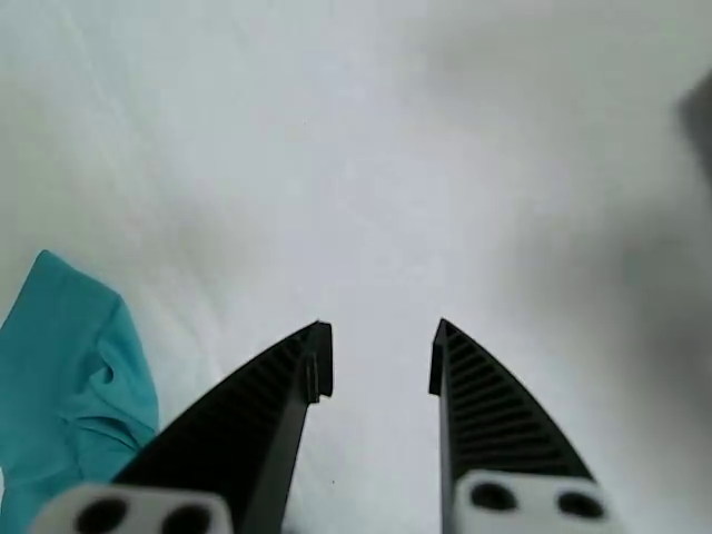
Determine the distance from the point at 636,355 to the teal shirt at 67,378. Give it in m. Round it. 0.27
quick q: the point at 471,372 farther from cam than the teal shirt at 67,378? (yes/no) No
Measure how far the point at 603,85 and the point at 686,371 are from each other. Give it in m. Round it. 0.13
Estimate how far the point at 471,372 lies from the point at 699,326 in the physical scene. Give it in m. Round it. 0.17
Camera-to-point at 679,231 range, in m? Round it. 0.21
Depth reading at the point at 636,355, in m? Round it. 0.22
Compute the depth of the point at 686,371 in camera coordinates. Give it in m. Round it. 0.22
